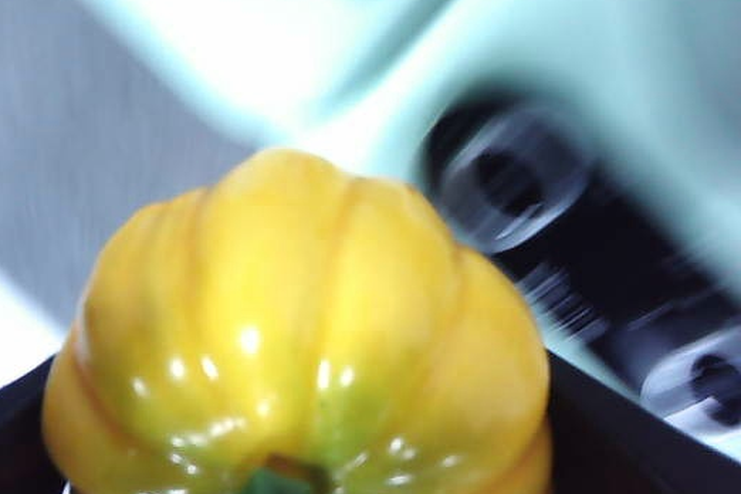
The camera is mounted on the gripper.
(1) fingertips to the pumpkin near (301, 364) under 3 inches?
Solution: yes
